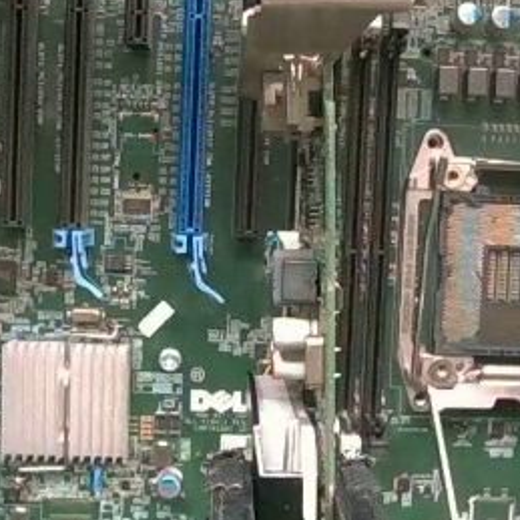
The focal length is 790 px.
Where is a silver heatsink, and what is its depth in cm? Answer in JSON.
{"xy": [67, 390], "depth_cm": 27.9}
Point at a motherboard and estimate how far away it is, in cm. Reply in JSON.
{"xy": [392, 229], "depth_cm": 28.7}
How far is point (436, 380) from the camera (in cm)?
28.5
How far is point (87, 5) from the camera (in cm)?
27.1
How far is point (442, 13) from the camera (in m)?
0.285
